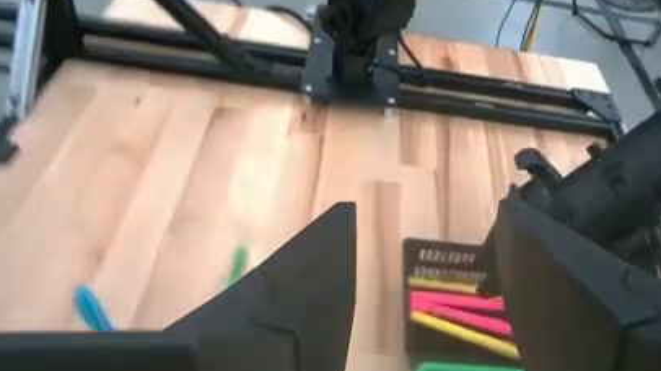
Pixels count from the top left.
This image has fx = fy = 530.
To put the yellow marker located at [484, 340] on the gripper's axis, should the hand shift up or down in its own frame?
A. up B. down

B.

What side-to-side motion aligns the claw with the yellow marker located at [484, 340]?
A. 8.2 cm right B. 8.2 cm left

A.

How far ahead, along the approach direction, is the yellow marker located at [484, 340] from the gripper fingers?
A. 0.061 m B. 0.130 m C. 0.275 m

C.

